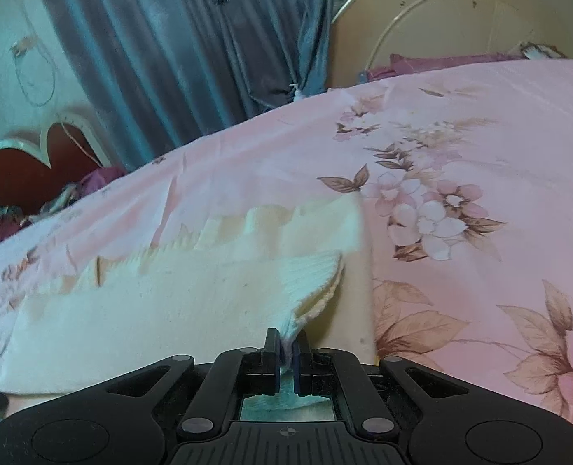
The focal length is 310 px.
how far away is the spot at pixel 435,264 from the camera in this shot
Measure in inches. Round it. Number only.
7
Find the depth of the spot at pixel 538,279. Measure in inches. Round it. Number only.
6
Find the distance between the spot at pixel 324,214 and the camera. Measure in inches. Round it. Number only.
9
